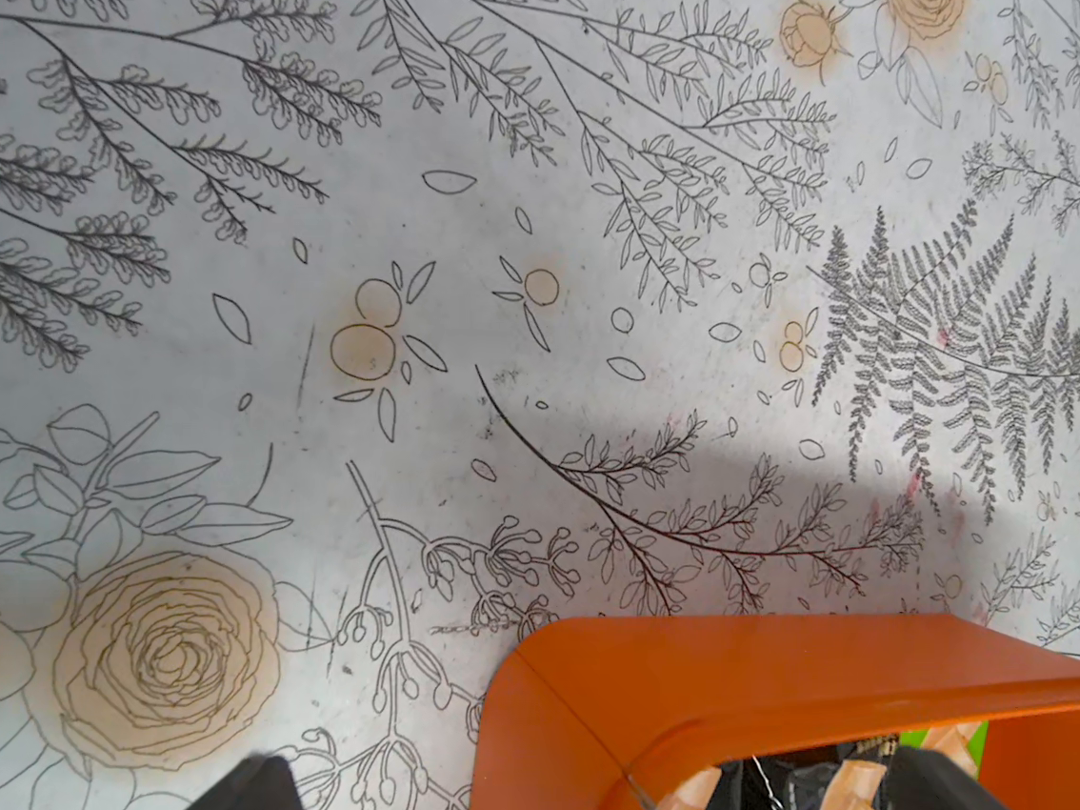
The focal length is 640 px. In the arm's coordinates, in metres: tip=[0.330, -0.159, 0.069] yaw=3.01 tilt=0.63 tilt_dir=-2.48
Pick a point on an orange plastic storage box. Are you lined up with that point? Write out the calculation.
Orange plastic storage box: at (622, 704)
Spot straight below the gripper: (460, 643)
Offset right in the picture ≈ 0.018 m
Offset up in the picture ≈ 0.000 m
Picture right, in the arm's axes = (cos(yaw), sin(yaw)) = (cos(3.01), sin(3.01)) = (-0.991, 0.131)
Picture up, in the arm's axes = (-sin(yaw), cos(yaw)) = (-0.131, -0.991)
Move = offset right × picture right + offset up × picture up = 0.018 × (-0.991, 0.131) + 0.000 × (-0.131, -0.991) = (-0.018, 0.002) m
Target = tip + move = (0.330, -0.159) + (-0.018, 0.002) = (0.312, -0.157) m
Distance to move = √((-0.018)² + 0.002²) = 0.018 m
Lined up (within 0.02 m)? 0.018 < 0.02, so yes
